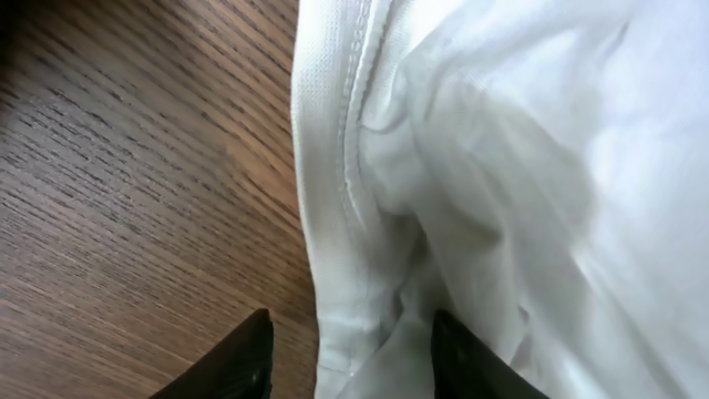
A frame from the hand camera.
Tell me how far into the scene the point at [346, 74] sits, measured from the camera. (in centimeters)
8.3 cm

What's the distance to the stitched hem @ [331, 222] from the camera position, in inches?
3.8 in

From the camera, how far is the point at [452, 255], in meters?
0.101 m

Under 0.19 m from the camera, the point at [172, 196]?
yes

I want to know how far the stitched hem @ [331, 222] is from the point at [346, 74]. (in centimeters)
3.8 cm

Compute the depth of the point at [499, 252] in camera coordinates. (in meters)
0.100 m

